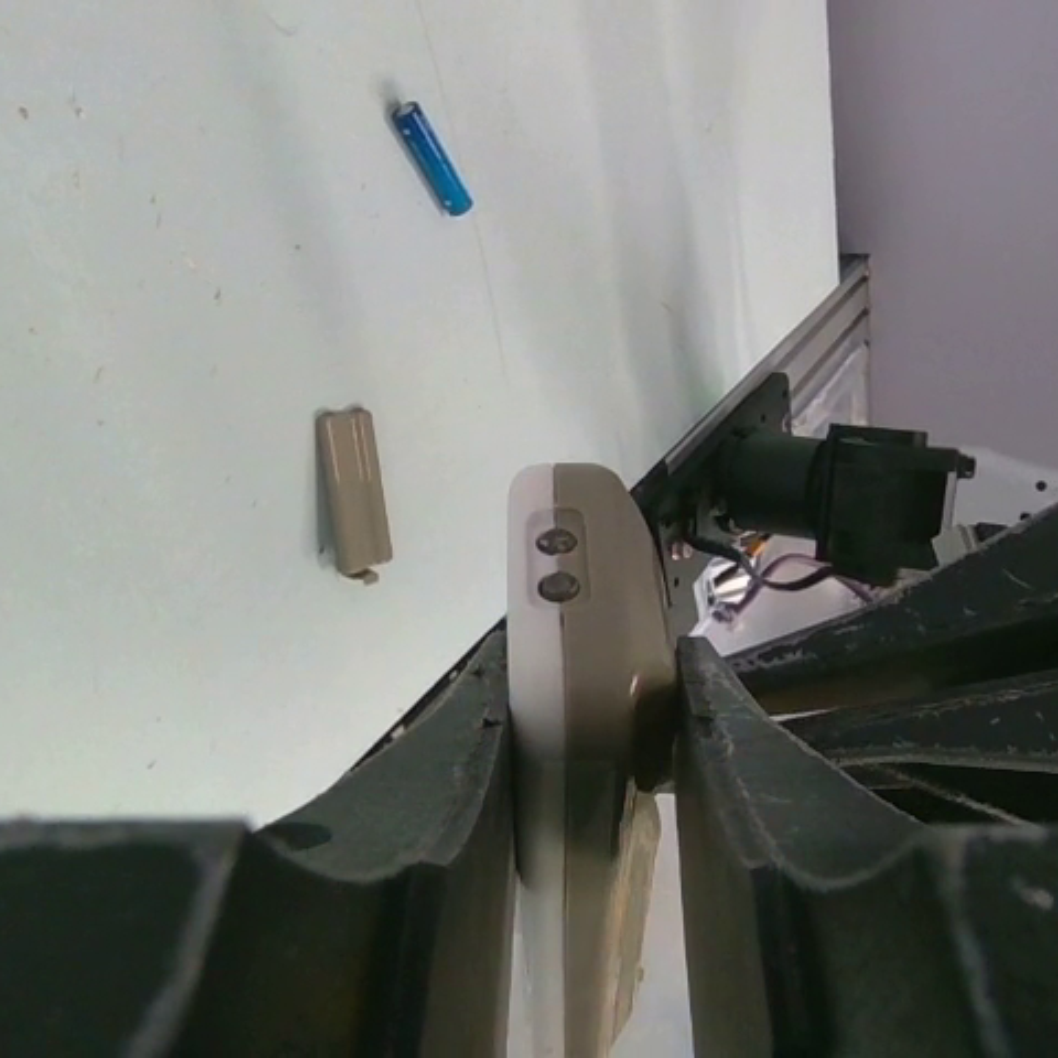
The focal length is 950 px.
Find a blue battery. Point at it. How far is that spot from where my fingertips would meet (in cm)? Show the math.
Where the fingertips would meet: at (607, 652), depth ≈ 14.9 cm
Blue battery: at (413, 122), depth ≈ 33.4 cm
Ahead = object depth - fingertip depth = 33.4 - 14.9 = 18.5 cm
Right of the fingertips ≈ -7.1 cm
Down from the fingertips ≈ -16.3 cm
Distance = √(ahead² + right² + down²) = √(18.5² + (-7.1)² + (-16.3)²) = 25.7 cm
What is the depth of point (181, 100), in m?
0.265
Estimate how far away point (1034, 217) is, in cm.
71.7
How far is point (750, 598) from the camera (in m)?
0.670
